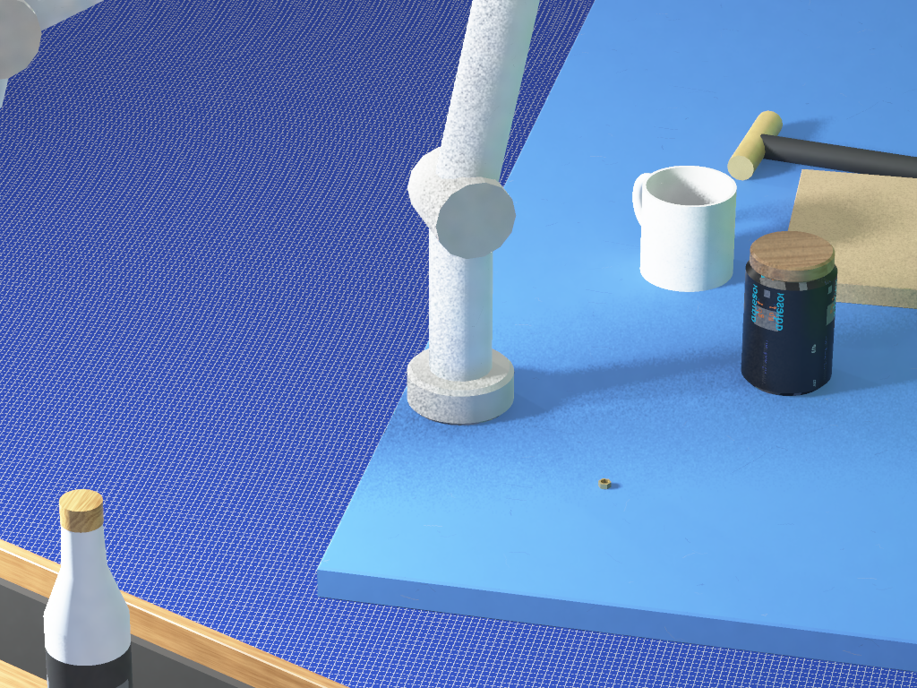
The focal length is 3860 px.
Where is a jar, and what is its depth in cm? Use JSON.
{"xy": [789, 313], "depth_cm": 337.4}
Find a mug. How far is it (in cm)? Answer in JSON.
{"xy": [686, 227], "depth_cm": 356.1}
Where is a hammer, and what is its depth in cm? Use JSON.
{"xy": [811, 153], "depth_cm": 381.1}
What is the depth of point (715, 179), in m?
3.620
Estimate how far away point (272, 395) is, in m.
4.918
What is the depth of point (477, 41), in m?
3.233
